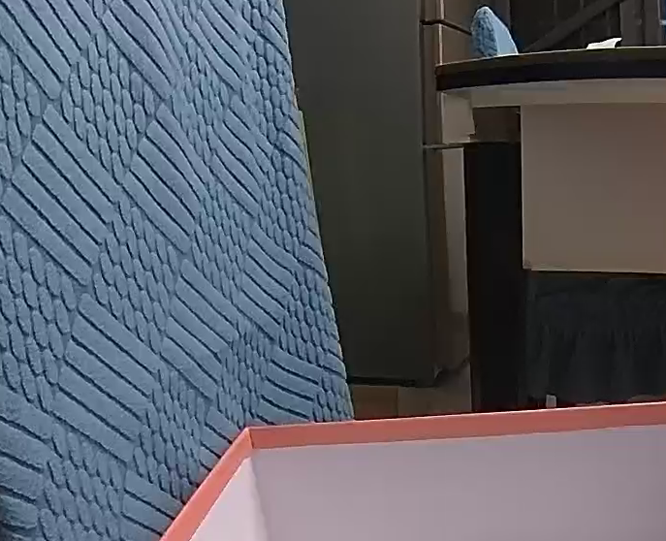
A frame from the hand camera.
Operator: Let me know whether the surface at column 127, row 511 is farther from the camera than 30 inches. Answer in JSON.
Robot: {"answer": false}
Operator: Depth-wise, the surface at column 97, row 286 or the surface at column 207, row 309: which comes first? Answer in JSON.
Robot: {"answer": "surface at column 97, row 286"}
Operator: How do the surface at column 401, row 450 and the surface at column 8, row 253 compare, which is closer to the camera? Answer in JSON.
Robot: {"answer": "surface at column 8, row 253"}
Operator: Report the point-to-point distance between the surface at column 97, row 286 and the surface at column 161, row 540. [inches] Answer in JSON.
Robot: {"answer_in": 4.7}
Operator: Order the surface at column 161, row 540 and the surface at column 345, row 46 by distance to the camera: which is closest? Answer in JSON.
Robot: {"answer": "surface at column 161, row 540"}
